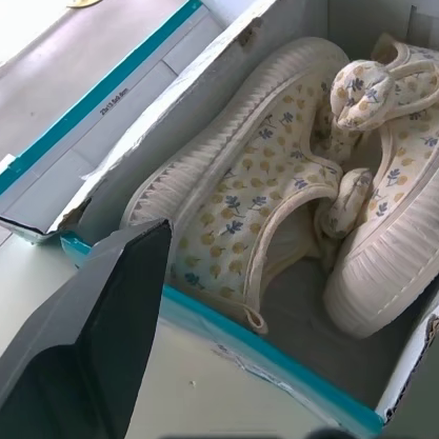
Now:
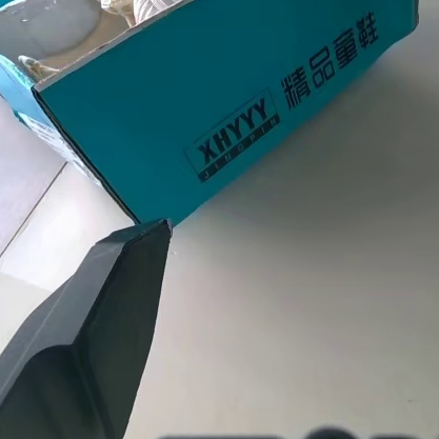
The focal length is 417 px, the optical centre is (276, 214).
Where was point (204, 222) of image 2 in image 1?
hidden
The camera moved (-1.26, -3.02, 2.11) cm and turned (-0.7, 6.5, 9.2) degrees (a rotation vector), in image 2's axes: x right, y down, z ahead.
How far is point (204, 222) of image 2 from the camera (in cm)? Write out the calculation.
Same point in image 1: hidden, so can't triangulate
Estimated depth ~ 24.9 cm
